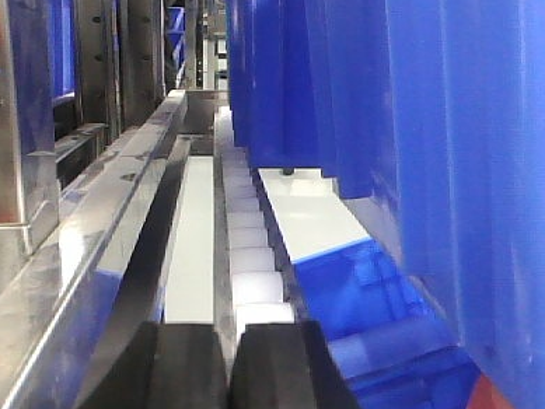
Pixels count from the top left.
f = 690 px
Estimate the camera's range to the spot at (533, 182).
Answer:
0.193 m
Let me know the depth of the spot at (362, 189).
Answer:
0.385 m
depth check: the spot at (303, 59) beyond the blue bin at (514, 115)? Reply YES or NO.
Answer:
YES
